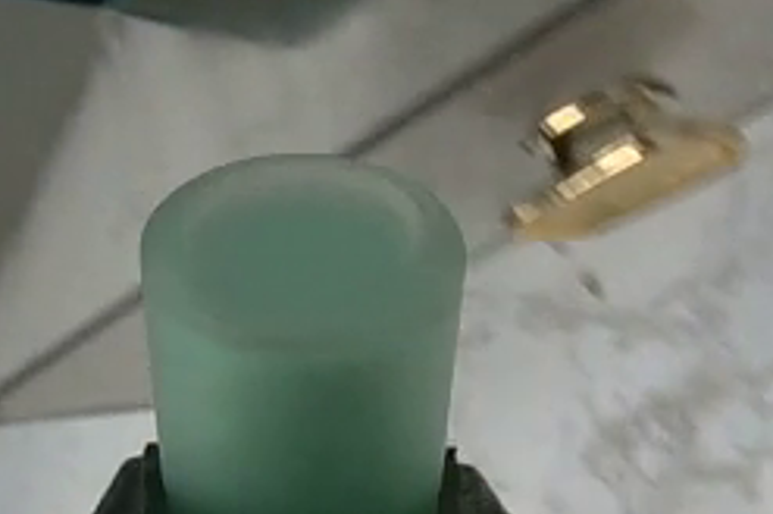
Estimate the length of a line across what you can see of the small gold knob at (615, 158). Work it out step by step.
True span ≈ 2.1 cm
Opposite edges: (587, 96), (641, 213)
Apparent span = √((641 - 587)² + (213 - 96)²) = 129 px
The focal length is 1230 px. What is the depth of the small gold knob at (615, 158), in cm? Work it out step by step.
Distance = focal length × true span / apparent span = 1230 × 2.1 / 129 = 20.0 cm
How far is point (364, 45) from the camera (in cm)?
40.7
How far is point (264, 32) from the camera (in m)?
0.404
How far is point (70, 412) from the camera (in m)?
0.534
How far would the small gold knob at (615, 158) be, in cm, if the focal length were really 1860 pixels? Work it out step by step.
Distance = focal length × true span / apparent span = 1860 × 2.1 / 129 = 30.3 cm
